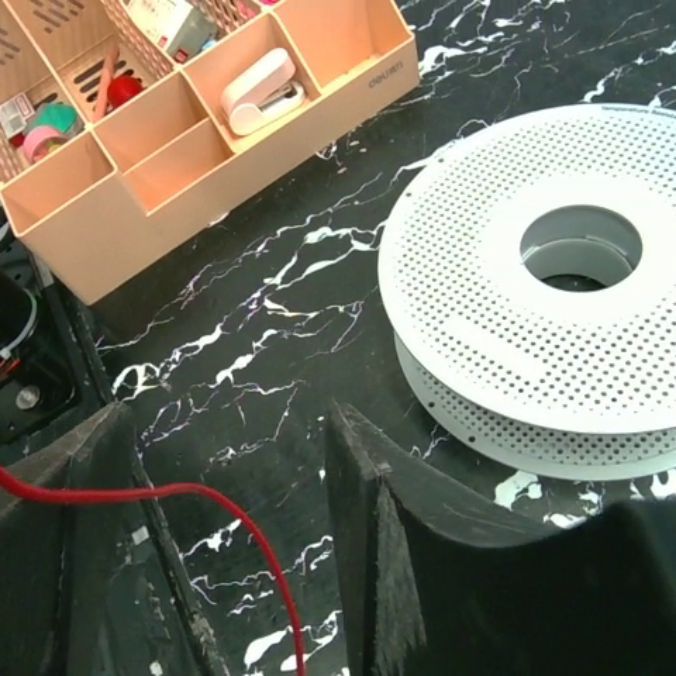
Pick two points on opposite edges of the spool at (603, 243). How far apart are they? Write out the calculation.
Actual size ≈ 20.2 cm
Edge pixels: (569, 107), (660, 470)
Size in the image = √((660 − 569)² + (470 − 107)²) = 374 px
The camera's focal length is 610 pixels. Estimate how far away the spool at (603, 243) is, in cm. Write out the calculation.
Distance from the camera = focal length × actual size ÷ size in the image = 610 × 20.2 ÷ 374 = 32.9 cm
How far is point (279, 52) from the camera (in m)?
0.456
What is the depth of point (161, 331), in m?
0.448
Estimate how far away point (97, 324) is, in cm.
47.2
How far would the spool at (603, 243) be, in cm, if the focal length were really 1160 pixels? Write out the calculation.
Distance from the camera = focal length × actual size ÷ size in the image = 1160 × 20.2 ÷ 374 = 62.7 cm
